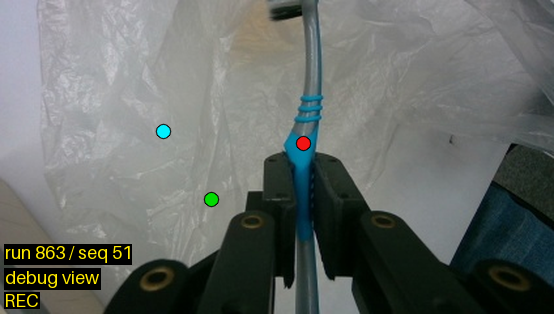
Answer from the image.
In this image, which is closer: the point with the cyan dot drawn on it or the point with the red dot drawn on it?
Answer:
the point with the red dot drawn on it
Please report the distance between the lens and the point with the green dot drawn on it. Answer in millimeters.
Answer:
224 mm
